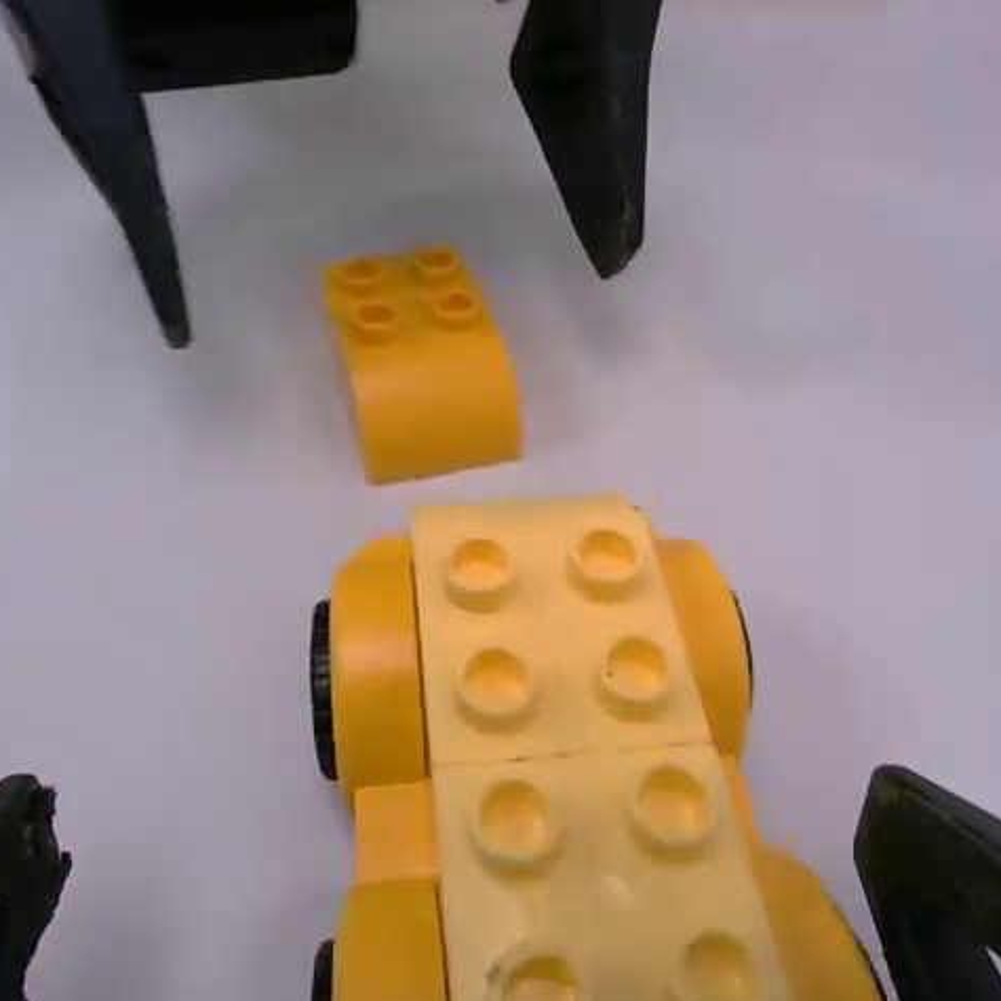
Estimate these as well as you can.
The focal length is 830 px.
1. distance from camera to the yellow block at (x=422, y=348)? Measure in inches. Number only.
6
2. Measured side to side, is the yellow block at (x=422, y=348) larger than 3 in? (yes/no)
no
